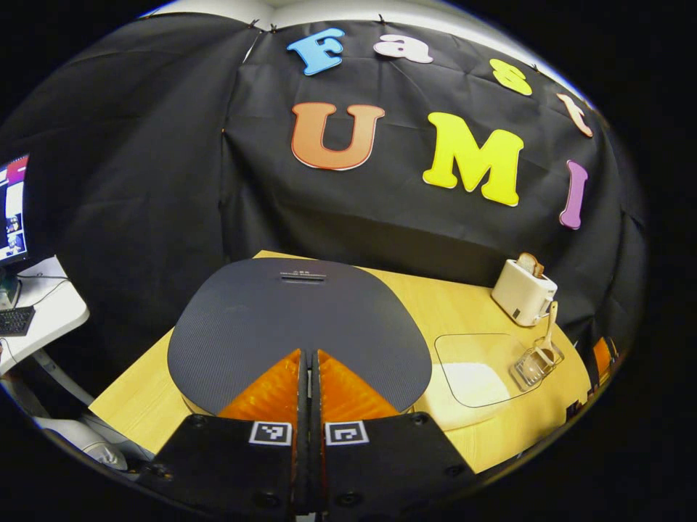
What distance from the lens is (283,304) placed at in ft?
0.597

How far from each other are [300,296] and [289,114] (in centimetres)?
79.1

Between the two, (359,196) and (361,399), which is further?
(359,196)

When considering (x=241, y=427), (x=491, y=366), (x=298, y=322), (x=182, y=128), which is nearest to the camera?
(x=241, y=427)

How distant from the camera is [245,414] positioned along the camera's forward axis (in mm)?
72

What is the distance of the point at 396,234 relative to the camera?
0.707 m

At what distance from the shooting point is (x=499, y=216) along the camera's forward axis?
613 millimetres

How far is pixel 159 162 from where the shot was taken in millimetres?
499

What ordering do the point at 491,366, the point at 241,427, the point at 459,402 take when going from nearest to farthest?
the point at 241,427 → the point at 459,402 → the point at 491,366

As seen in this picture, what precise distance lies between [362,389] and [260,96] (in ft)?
3.246

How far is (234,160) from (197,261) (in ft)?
1.561

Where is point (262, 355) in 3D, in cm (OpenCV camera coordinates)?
(-5.4, 7.0, 13.0)

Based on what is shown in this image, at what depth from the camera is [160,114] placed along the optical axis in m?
0.404

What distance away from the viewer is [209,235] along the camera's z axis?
78.8 centimetres

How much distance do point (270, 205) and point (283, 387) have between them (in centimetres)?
71.3

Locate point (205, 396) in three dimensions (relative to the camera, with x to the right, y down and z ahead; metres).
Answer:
(-0.076, 0.088, 0.090)

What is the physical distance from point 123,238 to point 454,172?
1087 mm

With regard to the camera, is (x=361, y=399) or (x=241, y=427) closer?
(x=241, y=427)

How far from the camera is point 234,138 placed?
2.129ft

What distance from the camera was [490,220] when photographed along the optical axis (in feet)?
2.059

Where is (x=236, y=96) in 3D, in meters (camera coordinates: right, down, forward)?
(-0.398, -0.748, 0.597)

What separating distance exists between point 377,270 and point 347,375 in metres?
0.671
